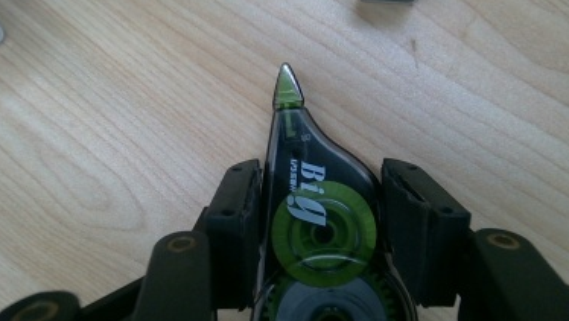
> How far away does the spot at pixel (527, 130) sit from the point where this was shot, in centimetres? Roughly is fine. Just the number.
11
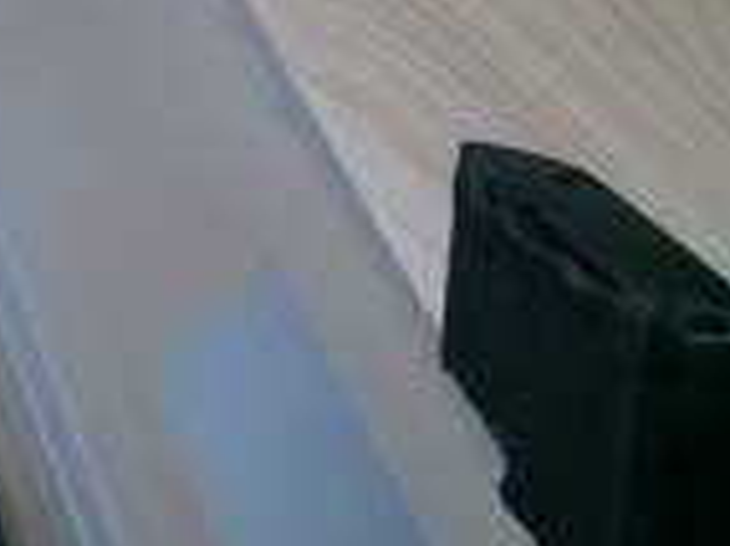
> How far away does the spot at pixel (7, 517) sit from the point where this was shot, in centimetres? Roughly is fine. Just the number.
19
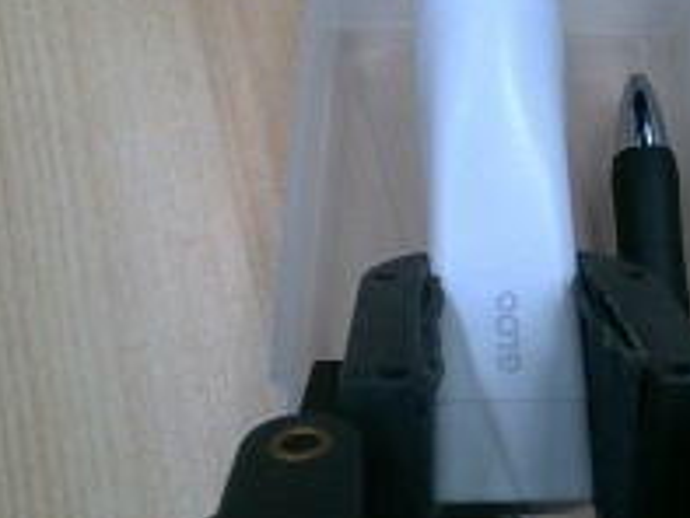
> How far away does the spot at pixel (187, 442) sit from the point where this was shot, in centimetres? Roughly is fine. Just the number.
13
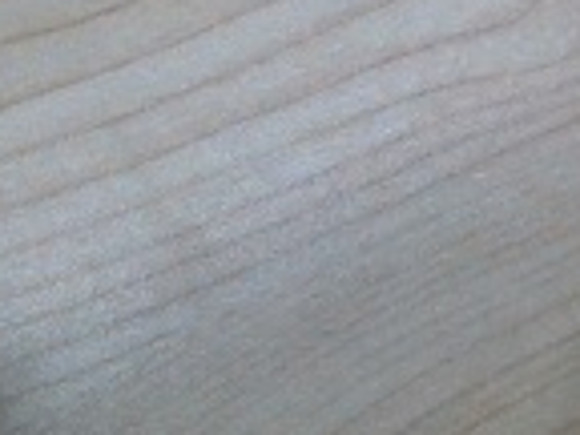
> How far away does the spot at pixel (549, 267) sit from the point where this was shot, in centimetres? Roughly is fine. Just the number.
11
